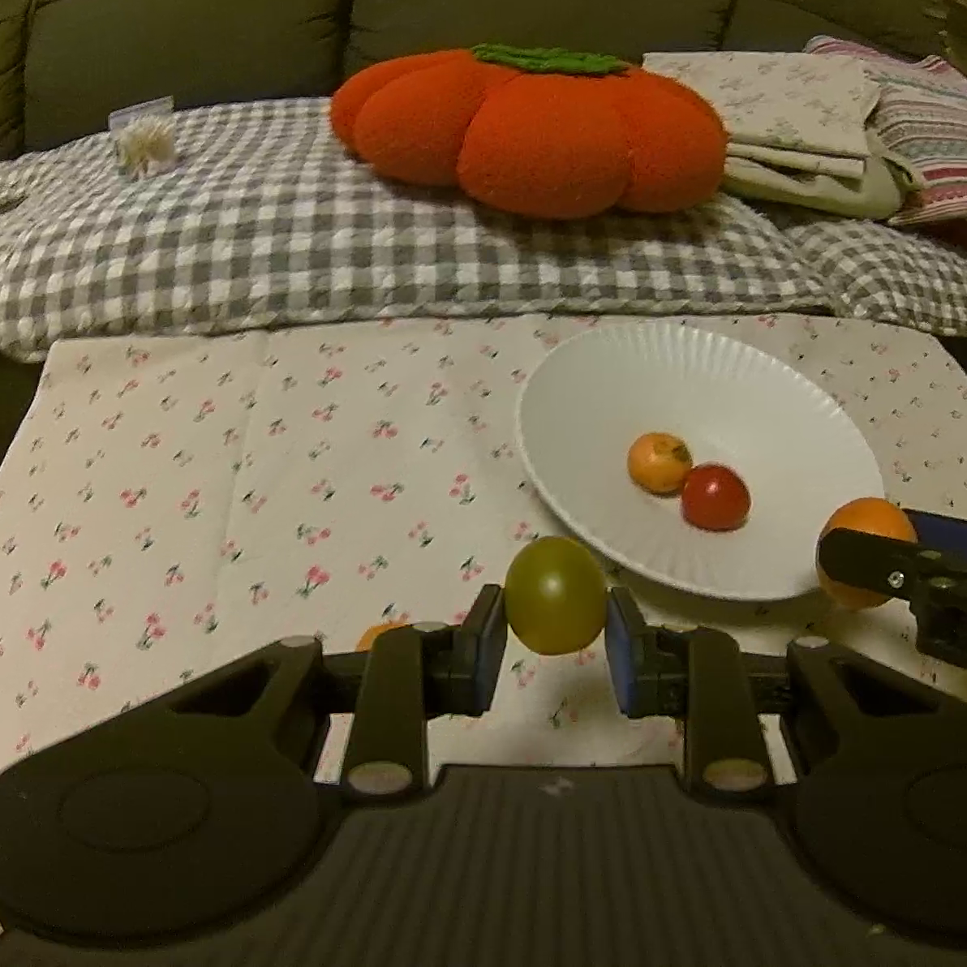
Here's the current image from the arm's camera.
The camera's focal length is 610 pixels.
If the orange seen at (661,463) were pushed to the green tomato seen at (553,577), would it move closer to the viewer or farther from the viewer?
Closer.

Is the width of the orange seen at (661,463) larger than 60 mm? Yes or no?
No.

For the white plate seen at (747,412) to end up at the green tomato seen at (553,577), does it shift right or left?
Left.

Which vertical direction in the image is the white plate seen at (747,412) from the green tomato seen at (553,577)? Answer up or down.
Up.

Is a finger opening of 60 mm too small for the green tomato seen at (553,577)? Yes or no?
No.

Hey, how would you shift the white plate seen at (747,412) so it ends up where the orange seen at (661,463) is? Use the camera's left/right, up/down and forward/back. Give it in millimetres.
Left 68 mm, down 33 mm, back 58 mm.

